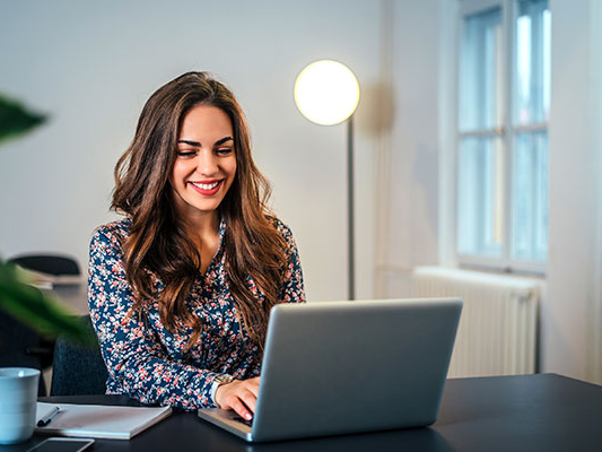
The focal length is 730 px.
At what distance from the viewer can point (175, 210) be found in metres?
1.87

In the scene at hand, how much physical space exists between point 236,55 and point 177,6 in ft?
1.38

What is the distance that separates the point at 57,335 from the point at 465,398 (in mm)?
1313

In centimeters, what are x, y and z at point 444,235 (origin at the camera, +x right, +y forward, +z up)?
(77, 391, -5)

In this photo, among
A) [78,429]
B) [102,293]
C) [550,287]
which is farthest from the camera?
[550,287]

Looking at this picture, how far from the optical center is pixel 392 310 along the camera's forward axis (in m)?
1.16

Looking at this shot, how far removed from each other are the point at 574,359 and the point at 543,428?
69.9 inches

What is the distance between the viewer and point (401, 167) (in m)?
4.31

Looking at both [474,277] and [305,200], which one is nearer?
[474,277]

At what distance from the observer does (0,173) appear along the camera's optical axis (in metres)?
3.81

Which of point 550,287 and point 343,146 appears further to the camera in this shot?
point 343,146

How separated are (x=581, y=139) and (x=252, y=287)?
164 centimetres

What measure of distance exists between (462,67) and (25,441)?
10.4ft

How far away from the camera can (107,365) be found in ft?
5.30

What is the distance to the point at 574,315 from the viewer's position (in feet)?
9.42

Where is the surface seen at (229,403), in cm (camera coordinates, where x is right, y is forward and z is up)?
(-13, 132, -32)

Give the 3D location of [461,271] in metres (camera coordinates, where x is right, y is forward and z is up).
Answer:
(0.81, 3.68, -0.23)

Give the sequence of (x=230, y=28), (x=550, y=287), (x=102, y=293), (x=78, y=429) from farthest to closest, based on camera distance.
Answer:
1. (x=230, y=28)
2. (x=550, y=287)
3. (x=102, y=293)
4. (x=78, y=429)

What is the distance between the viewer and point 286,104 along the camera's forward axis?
435cm

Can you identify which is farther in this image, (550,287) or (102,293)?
(550,287)

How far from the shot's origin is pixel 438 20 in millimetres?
3899

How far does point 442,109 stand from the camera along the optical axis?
3.90 metres

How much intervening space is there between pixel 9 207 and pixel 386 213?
213 centimetres
